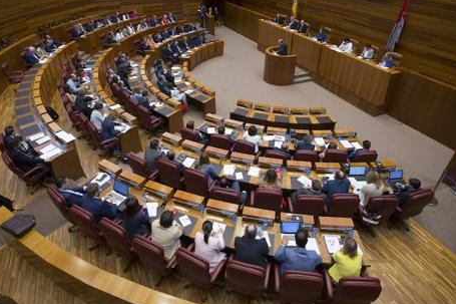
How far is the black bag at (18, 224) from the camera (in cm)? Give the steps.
Endpoints: (7, 233), (32, 215)
Actual size ~ 30.9 cm
Apparent size = sqrt((32 - 7)**2 + (233 - 215)**2) = 31 px
Focal length ~ 300 px
Distance = focal length * actual size / apparent size = 300 * 30.9 / 31 = 299.0 cm
